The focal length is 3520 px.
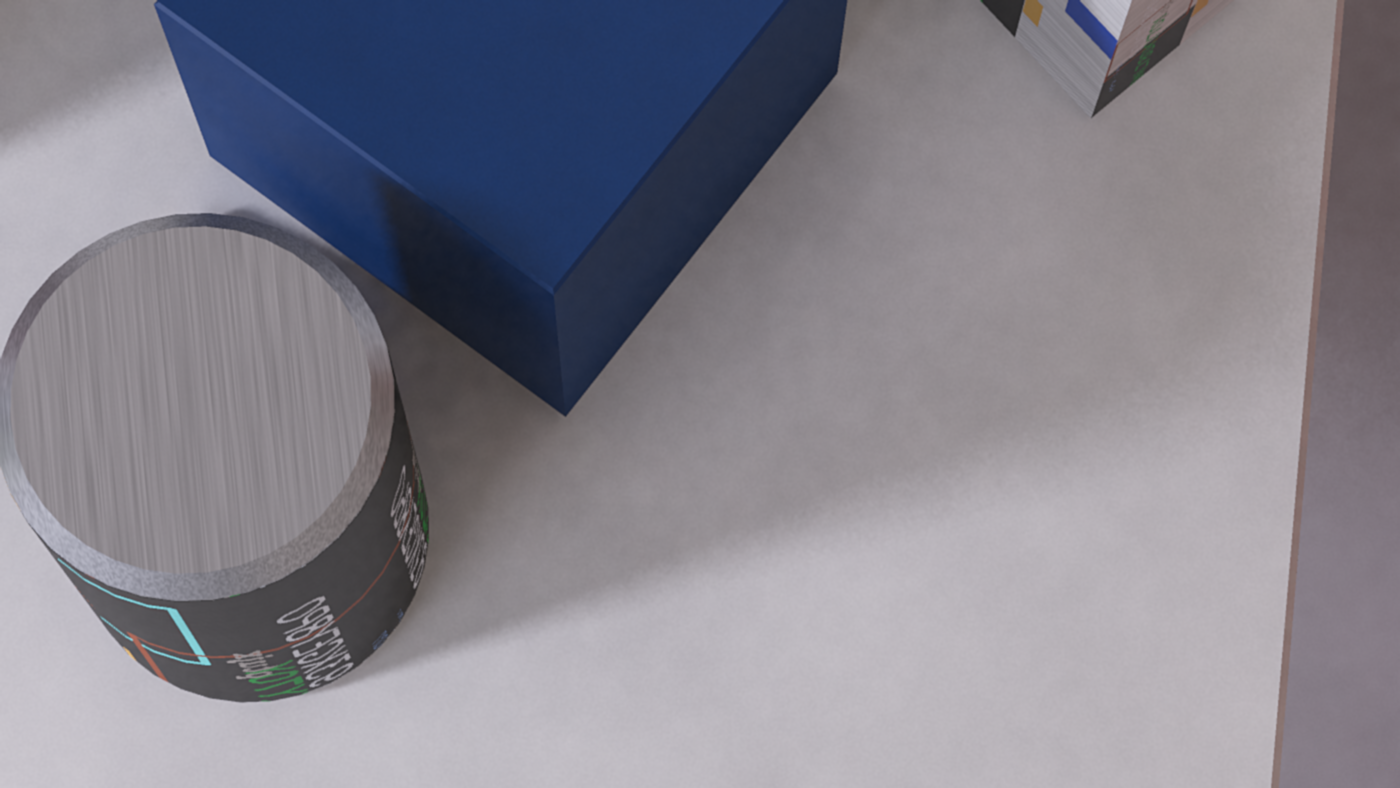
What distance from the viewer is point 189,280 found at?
2.137 feet

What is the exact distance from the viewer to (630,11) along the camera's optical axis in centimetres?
68.7

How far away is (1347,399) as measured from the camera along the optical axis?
143.8 cm

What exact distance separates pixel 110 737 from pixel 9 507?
55 mm

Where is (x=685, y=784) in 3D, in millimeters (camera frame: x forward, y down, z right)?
(738, 82, -3)

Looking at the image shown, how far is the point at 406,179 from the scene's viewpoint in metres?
0.677

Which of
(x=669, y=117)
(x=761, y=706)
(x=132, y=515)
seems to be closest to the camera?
(x=132, y=515)

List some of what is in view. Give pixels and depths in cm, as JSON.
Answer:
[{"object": "can", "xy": [217, 454], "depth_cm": 64.2}]

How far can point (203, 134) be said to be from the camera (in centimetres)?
75.8

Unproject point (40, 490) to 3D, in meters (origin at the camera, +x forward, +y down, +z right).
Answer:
(0.640, 0.018, -0.120)

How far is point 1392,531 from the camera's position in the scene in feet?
4.669

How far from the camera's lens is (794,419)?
760mm

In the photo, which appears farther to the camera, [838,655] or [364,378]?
[838,655]

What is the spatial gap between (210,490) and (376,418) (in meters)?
0.033

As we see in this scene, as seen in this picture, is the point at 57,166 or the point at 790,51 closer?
the point at 790,51

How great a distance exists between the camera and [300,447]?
643 millimetres

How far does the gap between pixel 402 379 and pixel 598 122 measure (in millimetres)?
104

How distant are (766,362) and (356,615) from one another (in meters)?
0.115
